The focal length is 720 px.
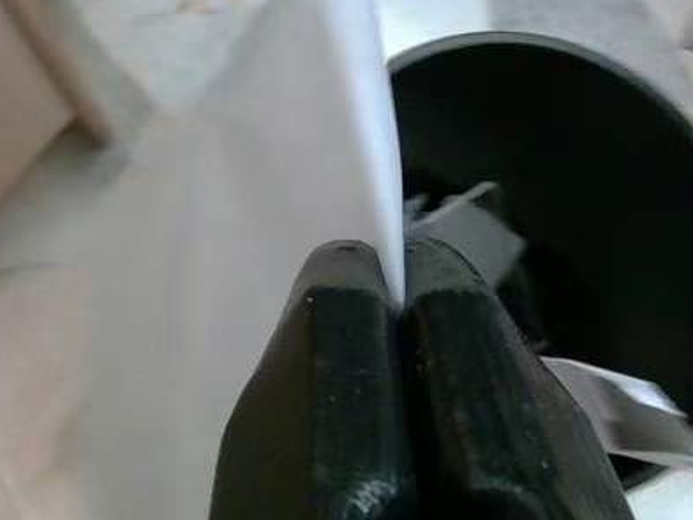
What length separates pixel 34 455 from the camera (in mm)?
638

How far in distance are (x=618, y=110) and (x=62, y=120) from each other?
0.444 meters

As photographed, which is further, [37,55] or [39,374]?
[39,374]

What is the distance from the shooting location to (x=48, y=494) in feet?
2.070

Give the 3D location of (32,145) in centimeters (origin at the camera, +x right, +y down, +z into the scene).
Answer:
(-26.2, -9.5, 58.3)

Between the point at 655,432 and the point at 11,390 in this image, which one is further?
the point at 11,390

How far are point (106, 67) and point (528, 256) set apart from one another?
466mm

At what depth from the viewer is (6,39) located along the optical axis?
46.4cm

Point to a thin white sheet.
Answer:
(267, 249)

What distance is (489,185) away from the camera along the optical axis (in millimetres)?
615

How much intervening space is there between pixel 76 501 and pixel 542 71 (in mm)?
521

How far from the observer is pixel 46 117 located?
0.573 meters

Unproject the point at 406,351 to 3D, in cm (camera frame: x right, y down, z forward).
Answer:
(0.6, 0.9, 7.0)

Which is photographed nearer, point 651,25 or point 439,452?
point 439,452

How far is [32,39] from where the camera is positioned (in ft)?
1.610

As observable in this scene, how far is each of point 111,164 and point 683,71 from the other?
63.6 centimetres

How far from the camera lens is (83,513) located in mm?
629

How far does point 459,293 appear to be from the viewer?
0.235 feet
